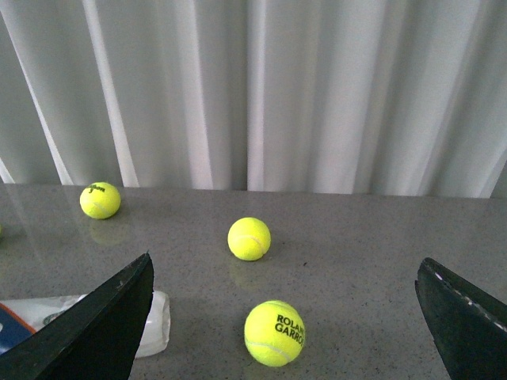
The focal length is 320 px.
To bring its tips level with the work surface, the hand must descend 27.4 centimetres.
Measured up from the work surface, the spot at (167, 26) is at 33.4 centimetres.
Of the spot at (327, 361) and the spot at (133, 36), the spot at (327, 361) is lower.
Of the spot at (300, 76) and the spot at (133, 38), the spot at (300, 76) is lower.
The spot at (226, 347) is 0.0 centimetres above the work surface.
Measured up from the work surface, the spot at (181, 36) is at 31.8 centimetres.
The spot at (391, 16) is 35.5 centimetres above the work surface.
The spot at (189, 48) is 30.0 centimetres above the work surface.
